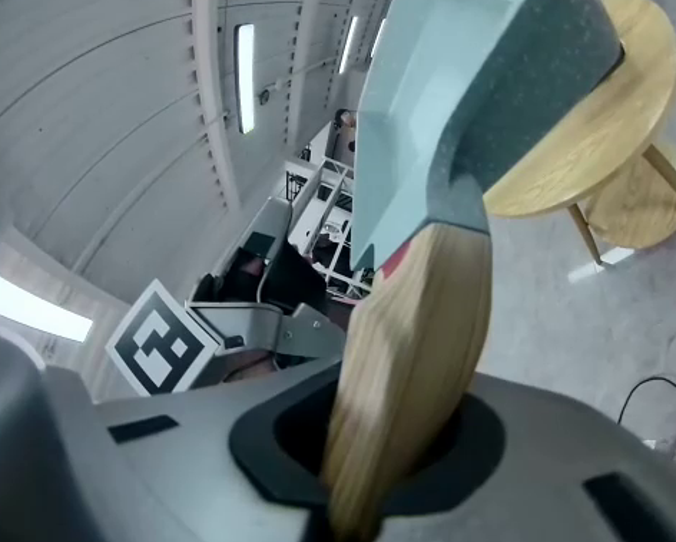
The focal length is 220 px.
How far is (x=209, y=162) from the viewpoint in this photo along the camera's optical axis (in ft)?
7.995

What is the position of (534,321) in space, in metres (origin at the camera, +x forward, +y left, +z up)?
(0.749, -0.893, -0.261)

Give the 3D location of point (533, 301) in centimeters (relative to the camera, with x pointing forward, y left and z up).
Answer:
(78.7, -92.3, -17.2)

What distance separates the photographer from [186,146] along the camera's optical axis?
1.929 meters

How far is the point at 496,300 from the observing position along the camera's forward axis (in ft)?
3.474

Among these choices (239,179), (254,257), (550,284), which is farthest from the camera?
(239,179)

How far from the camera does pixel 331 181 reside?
13.086ft

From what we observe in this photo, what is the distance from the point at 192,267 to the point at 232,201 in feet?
3.904

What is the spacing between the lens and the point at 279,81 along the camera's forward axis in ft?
7.536

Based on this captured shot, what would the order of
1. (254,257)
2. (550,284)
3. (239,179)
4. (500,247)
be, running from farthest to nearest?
(239,179)
(500,247)
(550,284)
(254,257)

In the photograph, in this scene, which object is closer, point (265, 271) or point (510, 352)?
point (265, 271)

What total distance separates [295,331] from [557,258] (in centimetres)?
116.1

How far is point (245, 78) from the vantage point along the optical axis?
64.65 inches

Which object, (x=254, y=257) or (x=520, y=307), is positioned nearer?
(x=254, y=257)

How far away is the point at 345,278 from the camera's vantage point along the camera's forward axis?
8.995 ft

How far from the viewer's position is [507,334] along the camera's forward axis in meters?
0.897

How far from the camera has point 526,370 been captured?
0.717m

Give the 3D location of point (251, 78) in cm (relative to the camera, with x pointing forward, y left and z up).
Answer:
(170.9, 98.3, 196.4)

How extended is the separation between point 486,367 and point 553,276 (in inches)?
23.76

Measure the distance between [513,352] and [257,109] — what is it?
395.7 cm

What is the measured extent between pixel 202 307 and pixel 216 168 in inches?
125.64

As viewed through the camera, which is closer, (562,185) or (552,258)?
(562,185)

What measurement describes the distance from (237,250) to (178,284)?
356.1 cm
